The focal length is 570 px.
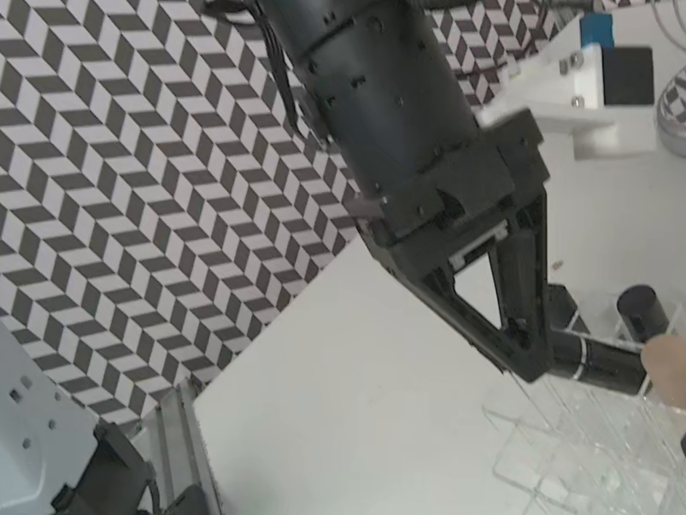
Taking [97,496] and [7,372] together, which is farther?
[97,496]

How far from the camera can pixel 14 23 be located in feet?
1.910

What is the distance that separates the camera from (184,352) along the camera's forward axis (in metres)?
0.711

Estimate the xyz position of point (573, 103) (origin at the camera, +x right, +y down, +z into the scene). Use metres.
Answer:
(0.103, -0.063, 0.239)

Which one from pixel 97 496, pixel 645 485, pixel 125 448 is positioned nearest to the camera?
pixel 645 485

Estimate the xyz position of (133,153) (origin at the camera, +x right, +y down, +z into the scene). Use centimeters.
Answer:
(-21.4, -10.3, 64.1)

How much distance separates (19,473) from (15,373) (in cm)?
5.3

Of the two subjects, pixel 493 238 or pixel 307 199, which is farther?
pixel 307 199

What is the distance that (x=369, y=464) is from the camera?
41.1 centimetres

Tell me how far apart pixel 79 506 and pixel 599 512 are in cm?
30.9

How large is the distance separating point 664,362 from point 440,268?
0.399ft

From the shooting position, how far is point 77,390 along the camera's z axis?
67.9cm

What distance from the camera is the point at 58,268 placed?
641mm

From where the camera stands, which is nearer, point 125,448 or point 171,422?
point 125,448

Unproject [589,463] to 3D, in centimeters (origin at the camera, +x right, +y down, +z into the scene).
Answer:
(13.8, 10.6, 30.2)

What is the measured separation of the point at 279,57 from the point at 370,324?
0.317 m

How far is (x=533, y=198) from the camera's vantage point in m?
0.220

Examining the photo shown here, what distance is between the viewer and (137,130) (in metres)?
0.638

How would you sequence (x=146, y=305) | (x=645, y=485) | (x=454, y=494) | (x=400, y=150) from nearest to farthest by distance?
(x=400, y=150) → (x=645, y=485) → (x=454, y=494) → (x=146, y=305)

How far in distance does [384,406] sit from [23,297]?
0.410 meters

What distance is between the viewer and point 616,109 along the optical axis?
235 mm

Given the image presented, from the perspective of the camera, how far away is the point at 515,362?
0.810 feet

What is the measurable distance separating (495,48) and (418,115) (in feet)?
2.047
